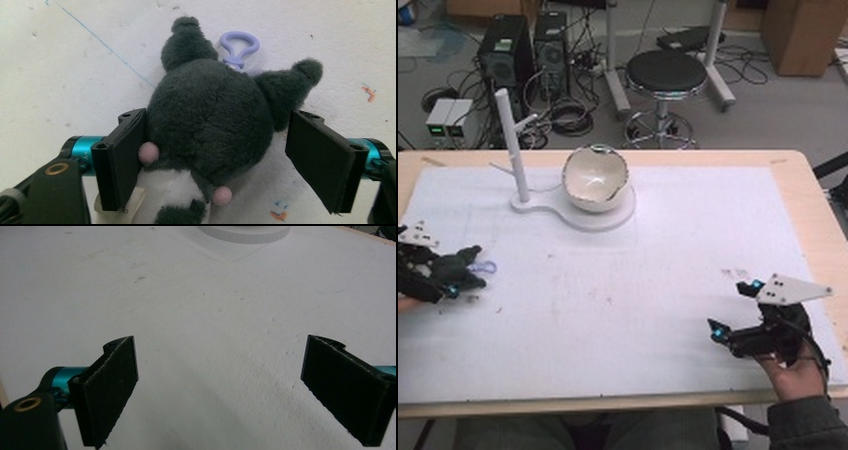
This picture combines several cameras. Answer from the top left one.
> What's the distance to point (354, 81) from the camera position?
About 13.4 cm
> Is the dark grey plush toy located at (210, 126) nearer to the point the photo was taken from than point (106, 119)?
Yep
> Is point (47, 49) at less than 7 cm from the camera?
Nope
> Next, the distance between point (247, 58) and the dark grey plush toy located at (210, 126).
About 7.7 cm
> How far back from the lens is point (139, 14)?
About 16.4 cm
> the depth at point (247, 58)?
About 14.5 cm
